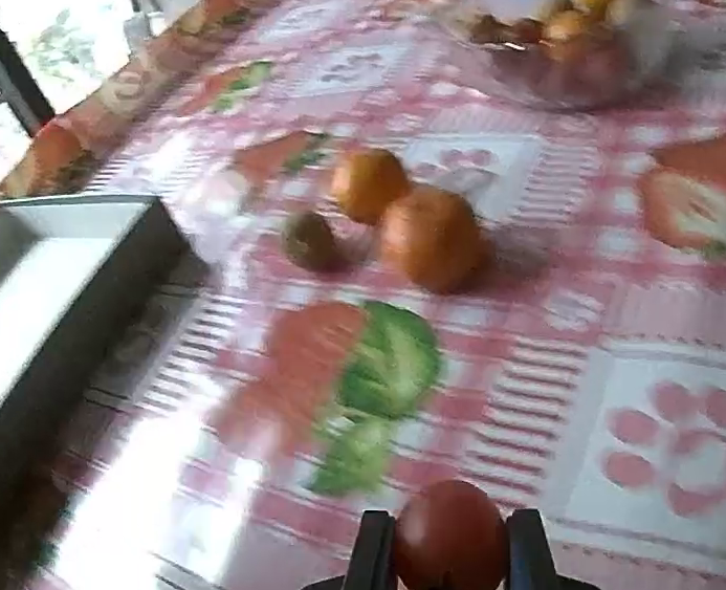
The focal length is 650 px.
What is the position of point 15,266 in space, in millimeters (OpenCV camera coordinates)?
(-253, -27, 420)

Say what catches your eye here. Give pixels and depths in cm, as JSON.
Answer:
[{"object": "small red tomato", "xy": [453, 543], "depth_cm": 9.9}]

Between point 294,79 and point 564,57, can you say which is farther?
point 294,79

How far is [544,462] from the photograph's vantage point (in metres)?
0.179

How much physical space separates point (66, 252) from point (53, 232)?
0.107 ft

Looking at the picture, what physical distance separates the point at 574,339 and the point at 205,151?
30.3 centimetres

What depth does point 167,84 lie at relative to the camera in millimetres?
558

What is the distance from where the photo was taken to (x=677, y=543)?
0.146 m

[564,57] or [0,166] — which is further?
[0,166]

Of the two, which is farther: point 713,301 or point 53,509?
point 53,509

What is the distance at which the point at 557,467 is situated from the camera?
6.94 inches

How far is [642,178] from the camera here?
0.818ft

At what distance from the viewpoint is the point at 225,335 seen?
276mm

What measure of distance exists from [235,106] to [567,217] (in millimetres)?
298

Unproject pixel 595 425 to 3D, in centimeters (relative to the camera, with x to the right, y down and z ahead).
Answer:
(6.9, 3.9, 18.1)

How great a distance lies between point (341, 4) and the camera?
1.847 ft

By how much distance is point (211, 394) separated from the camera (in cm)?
25.3

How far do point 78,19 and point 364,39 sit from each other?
192.7cm
